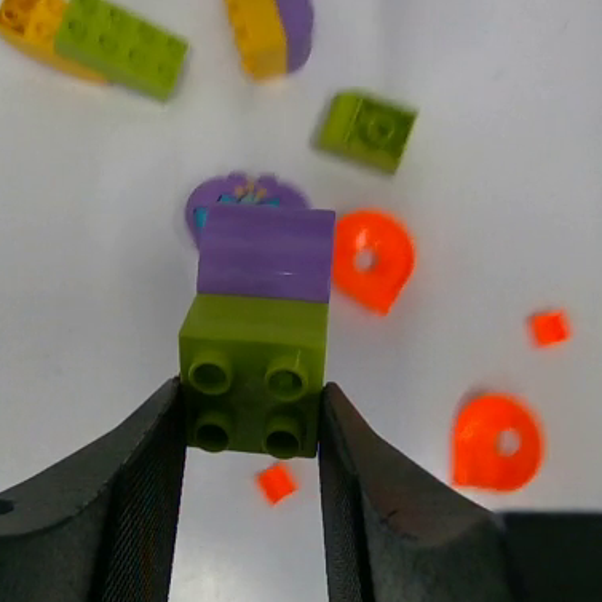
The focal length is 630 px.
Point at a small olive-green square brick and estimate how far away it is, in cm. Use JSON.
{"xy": [366, 125], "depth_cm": 33.1}
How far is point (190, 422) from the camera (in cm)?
14.0
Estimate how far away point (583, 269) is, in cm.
34.2
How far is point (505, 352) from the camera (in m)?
0.333
